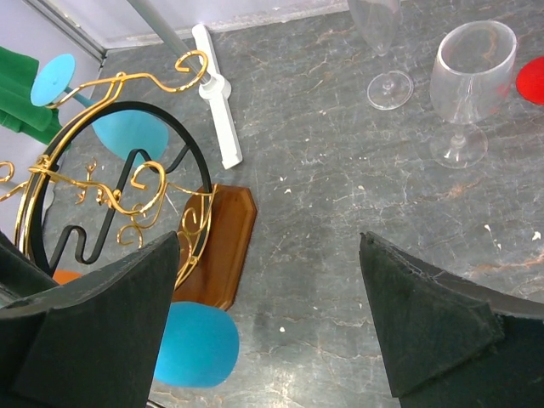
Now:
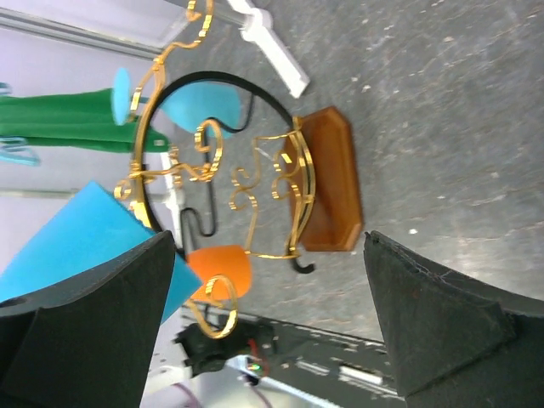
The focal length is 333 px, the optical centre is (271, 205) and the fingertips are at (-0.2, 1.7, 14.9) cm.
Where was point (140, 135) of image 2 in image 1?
[68, 136]
